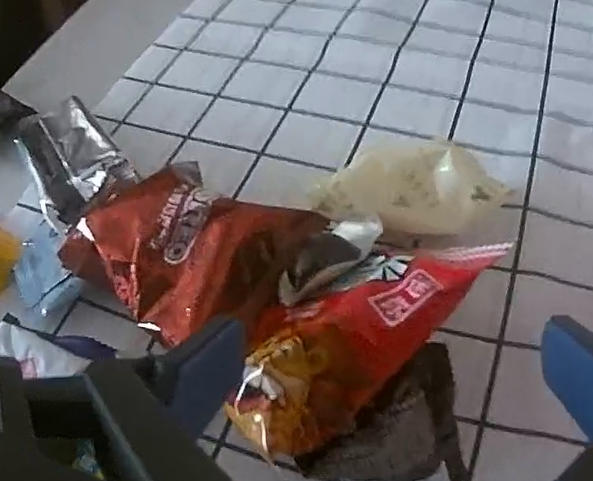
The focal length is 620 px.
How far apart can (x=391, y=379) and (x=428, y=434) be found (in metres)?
0.025

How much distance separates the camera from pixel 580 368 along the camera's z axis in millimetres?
104

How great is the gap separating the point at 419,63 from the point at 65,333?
10.22 inches

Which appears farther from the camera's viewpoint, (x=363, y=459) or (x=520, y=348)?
(x=520, y=348)

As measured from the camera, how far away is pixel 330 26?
0.406 meters

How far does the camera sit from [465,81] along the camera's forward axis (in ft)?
1.171

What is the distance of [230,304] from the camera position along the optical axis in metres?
0.229

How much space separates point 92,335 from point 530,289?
0.198m

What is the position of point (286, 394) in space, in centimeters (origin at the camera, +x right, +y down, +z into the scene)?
(-0.4, 4.5, 17.8)

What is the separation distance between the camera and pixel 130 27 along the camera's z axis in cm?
43.5

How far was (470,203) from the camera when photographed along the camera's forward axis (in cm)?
24.8

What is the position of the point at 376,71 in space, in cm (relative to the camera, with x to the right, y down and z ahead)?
(4.8, -10.4, 37.0)

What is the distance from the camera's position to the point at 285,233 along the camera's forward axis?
9.69 inches

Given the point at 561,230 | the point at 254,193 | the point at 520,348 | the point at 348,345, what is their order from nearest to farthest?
the point at 348,345 → the point at 520,348 → the point at 561,230 → the point at 254,193

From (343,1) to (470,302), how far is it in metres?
0.263

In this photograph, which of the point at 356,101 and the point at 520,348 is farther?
the point at 356,101

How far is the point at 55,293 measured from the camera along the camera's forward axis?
0.271m

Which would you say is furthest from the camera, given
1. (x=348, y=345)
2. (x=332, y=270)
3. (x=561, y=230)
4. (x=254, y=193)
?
(x=254, y=193)

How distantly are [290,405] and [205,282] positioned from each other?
6.6 cm

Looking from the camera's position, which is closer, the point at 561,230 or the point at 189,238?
the point at 189,238

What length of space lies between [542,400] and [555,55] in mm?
242

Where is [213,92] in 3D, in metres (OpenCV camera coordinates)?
(-0.052, -0.089, 0.373)

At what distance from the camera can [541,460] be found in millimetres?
214
